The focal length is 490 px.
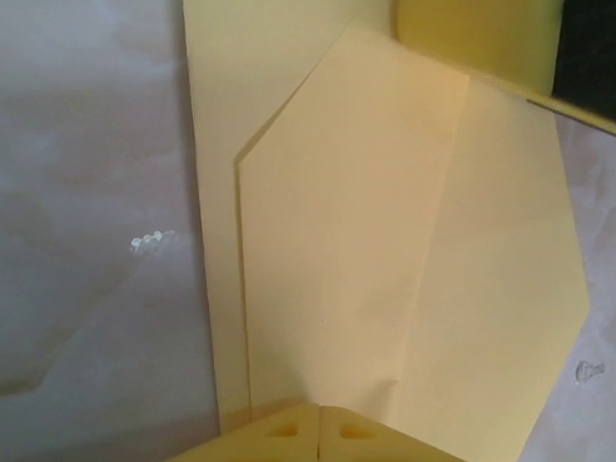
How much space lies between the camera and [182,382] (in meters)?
0.083

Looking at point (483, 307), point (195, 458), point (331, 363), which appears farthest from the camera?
point (483, 307)

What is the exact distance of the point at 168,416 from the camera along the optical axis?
0.081m

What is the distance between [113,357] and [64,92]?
4.1 cm

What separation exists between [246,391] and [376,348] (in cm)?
2.8

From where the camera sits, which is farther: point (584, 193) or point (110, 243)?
point (584, 193)

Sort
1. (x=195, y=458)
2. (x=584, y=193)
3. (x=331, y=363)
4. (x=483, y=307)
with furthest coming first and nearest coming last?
(x=584, y=193), (x=483, y=307), (x=331, y=363), (x=195, y=458)

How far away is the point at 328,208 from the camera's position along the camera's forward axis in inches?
3.73

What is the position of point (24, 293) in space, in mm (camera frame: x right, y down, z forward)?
(-41, 9, 72)

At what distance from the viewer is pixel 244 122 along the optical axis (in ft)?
0.285

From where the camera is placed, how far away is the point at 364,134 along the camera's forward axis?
99 millimetres

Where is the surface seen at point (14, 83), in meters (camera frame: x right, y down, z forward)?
(-0.042, -0.021, 0.072)

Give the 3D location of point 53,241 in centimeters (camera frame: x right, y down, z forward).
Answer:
(-3.8, 0.2, 7.4)

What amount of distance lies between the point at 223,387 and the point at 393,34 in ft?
0.253

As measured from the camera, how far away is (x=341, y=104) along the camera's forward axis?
0.096 metres

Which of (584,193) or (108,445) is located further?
(584,193)

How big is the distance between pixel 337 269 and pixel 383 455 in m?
0.036

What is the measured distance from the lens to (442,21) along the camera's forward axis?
82 mm

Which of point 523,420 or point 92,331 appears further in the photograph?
point 523,420

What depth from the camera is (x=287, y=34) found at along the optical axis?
0.298 feet

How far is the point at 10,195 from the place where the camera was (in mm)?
71

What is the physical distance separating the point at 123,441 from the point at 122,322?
19mm
